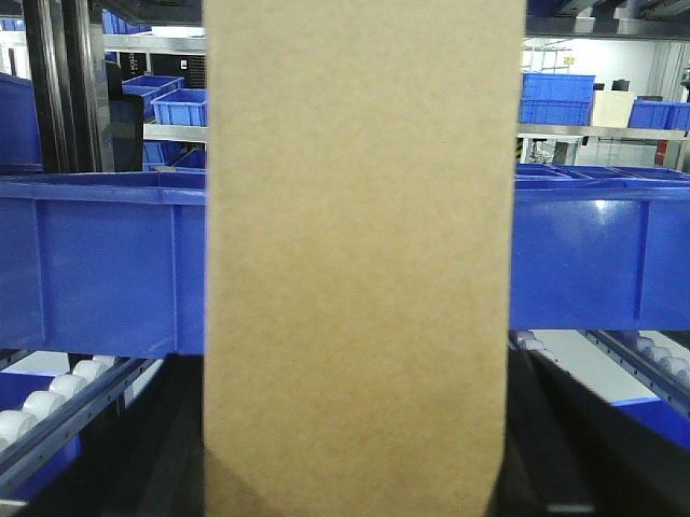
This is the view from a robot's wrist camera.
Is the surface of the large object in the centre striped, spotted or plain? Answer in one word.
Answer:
Plain
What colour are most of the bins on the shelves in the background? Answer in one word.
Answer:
Blue
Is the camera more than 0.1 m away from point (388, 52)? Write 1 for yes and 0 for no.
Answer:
0
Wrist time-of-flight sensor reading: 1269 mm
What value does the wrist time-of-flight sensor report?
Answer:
The wrist time-of-flight sensor reports 1269 mm.
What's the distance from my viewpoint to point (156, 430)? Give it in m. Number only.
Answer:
0.081
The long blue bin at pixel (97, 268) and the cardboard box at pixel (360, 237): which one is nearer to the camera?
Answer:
cardboard box
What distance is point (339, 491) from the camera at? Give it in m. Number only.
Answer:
0.086
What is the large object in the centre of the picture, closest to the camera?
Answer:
A cardboard box
